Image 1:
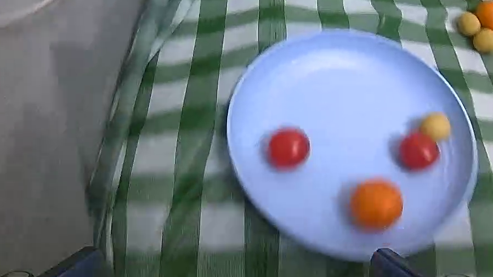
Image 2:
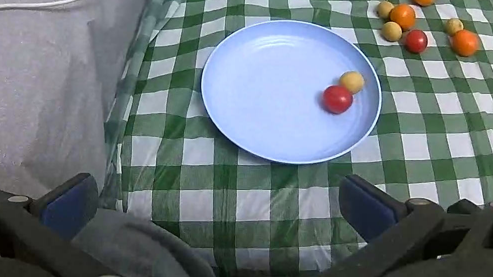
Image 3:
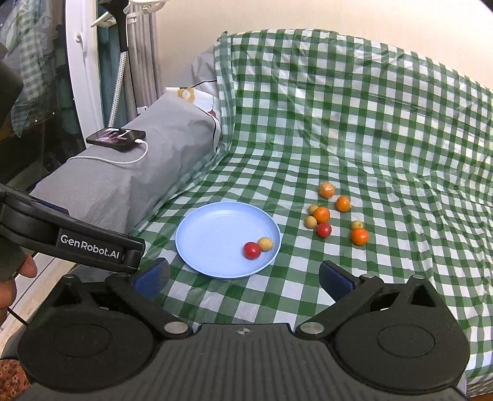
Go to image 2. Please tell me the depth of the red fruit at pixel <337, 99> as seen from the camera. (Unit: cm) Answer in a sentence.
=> I'd estimate 38.2 centimetres.
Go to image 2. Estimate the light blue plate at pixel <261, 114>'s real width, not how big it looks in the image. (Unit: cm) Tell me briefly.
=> 19.8 centimetres or so.
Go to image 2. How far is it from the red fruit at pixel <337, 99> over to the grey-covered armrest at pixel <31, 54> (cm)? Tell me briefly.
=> ~30.2 centimetres
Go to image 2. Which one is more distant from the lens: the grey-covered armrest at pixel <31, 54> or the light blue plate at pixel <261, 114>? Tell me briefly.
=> The light blue plate, I'd say.
